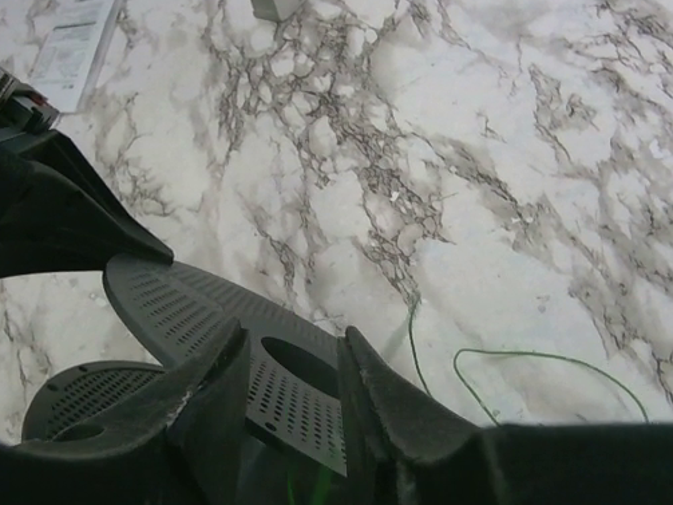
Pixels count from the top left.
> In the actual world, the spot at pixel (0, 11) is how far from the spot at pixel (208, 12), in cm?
~28.4 centimetres.
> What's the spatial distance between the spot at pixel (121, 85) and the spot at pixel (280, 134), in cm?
~18.9 centimetres.
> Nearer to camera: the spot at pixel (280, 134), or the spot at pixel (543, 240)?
The spot at pixel (543, 240).
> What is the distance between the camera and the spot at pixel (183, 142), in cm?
~46.0 centimetres.
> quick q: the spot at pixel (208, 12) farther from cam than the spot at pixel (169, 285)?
Yes.
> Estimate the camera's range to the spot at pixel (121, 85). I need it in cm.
~50.9 centimetres.
